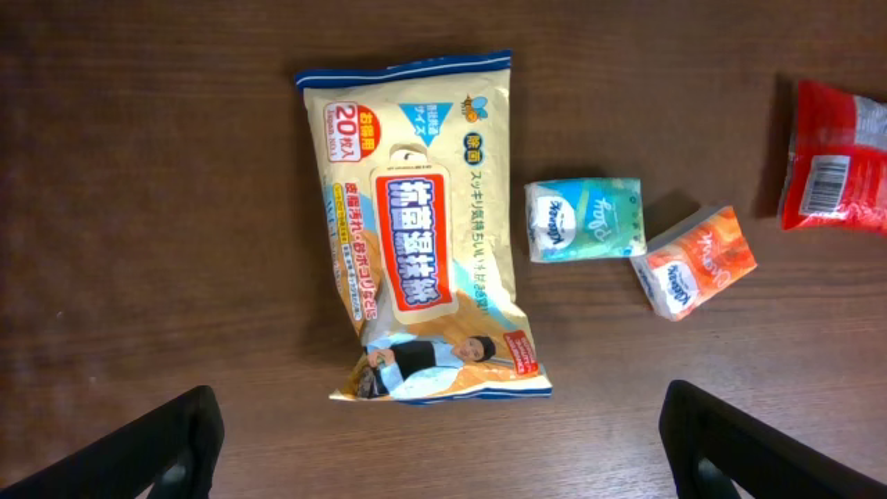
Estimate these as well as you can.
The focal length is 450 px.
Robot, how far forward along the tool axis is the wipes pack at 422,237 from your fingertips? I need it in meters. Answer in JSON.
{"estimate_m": 0.186}

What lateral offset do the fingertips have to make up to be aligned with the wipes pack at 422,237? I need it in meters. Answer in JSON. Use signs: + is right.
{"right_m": -0.013}

